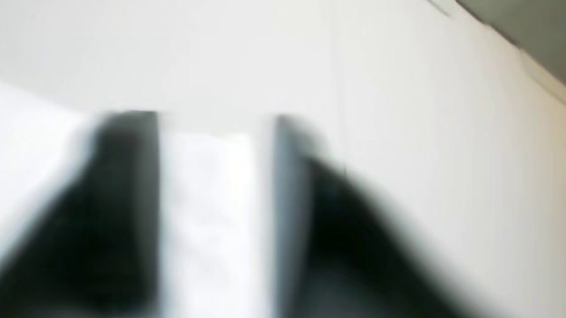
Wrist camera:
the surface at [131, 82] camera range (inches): 11.9
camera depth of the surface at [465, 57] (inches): 29.3
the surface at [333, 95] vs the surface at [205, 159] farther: surface at [333, 95]
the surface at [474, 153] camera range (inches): 24.9
